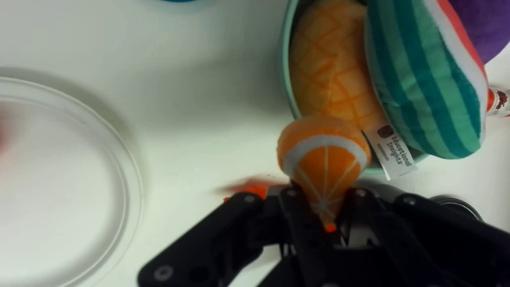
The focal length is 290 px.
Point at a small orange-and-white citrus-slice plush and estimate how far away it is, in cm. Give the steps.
Location: (324, 156)
Endpoints: (298, 184), (362, 135)
Apparent size = sqrt((362 - 298)^2 + (184 - 135)^2) = 81 px
True size: about 4.0 cm
Distance from the camera = focal length * true size / apparent size = 290 * 4.0 / 81 = 14.3 cm
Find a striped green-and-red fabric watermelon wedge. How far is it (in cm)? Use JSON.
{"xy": [426, 83], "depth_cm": 16.3}
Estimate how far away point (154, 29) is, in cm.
22.2
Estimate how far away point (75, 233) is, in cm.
23.4
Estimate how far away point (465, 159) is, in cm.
36.9
